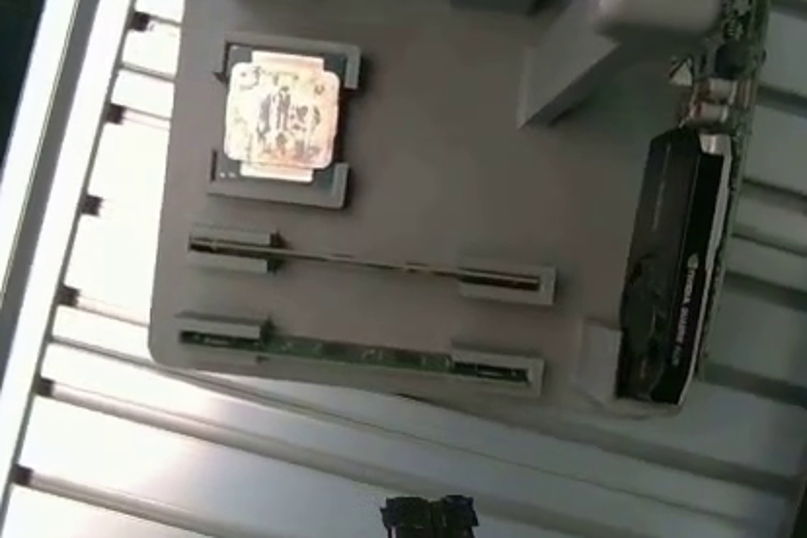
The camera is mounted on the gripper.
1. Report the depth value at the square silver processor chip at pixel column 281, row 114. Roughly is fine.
0.30 m
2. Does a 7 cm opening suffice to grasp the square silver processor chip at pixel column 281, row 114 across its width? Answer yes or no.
yes
